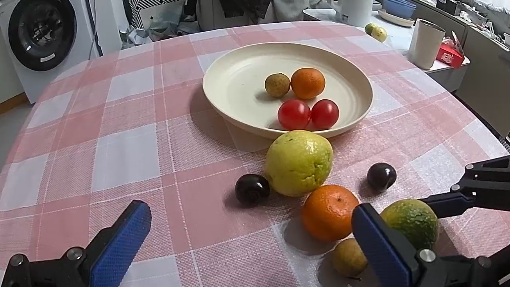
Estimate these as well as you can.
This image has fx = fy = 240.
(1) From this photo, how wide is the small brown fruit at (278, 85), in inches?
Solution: 1.3 in.
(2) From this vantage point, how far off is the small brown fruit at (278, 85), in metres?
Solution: 0.298 m.
